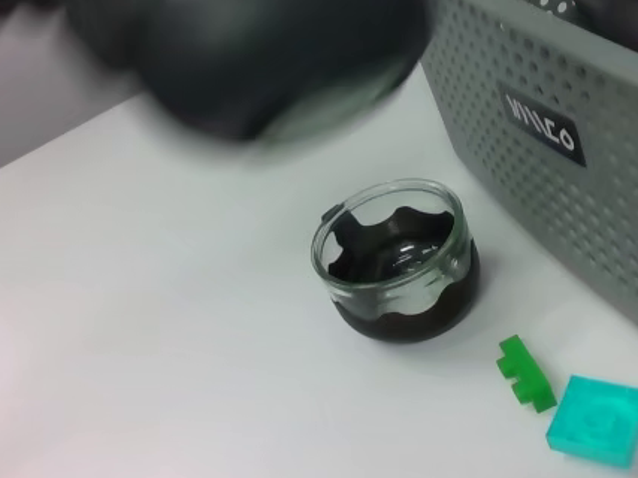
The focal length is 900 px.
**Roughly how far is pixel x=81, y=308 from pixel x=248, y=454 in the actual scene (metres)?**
0.181

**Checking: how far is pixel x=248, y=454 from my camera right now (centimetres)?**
42.4

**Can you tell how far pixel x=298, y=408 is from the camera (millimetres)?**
433

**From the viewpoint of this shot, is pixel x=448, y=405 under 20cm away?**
No.

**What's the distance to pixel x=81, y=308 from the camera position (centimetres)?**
55.6

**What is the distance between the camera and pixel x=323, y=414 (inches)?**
16.7

